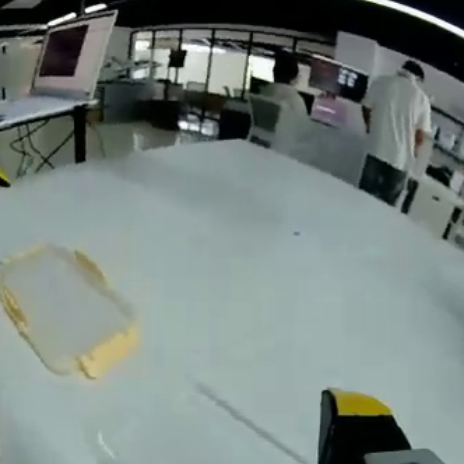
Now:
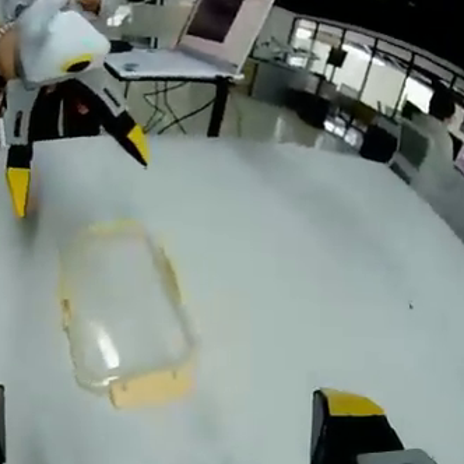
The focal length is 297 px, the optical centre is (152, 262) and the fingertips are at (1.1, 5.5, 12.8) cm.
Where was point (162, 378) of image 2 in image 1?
[118, 340]
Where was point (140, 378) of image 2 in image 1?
[101, 345]
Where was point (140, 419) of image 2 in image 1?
[113, 379]
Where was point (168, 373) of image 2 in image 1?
[121, 335]
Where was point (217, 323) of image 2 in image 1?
[143, 291]
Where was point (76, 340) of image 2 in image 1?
[35, 341]
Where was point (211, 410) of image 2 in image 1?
[168, 352]
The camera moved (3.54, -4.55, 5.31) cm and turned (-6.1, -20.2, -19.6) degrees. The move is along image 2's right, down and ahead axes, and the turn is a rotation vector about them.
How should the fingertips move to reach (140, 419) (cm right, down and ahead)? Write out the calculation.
Match in image 1: (113, 379)
Lens distortion: too large to triangulate
Estimated depth ≈ 20.1 cm
Right of the camera ≈ -0.9 cm
Down from the camera ≈ 11.9 cm
Offset = (right, down, depth) - fingertips = (-0.9, 11.9, 20.1) - (1.1, 5.5, 12.8) = (-2.0, 6.4, 7.3) cm
Would the fingertips close on that exact spot? no
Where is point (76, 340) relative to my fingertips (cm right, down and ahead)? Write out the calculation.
Match in image 1: (35, 341)
Lens distortion: large, but it has little effect on this depth
Without the rotation = (35, 341) rotated by (6.1, 20.2, 19.6) degrees = (132, 281)
Parallax in y = 281 - 340 = -59 px
Pixels from centre = 281 - 262 = 19 px
Depth = (focal length · move down - pixels from centre · move ahead) / parallax = (297 · (-4.55) - 19 · 5.31) / (-59) = (-1351.35 - 100.89) / (-59) = -1452.24 / (-59) = 24.6 cm
Right of the camera ≈ -6.7 cm
Down from the camera ≈ 6.8 cm
Offset = (right, down, depth) - fingertips = (-6.7, 6.8, 24.6) - (1.1, 5.5, 12.8) = (-7.8, 1.3, 11.8) cm
Would the fingertips close on that exact spot? no
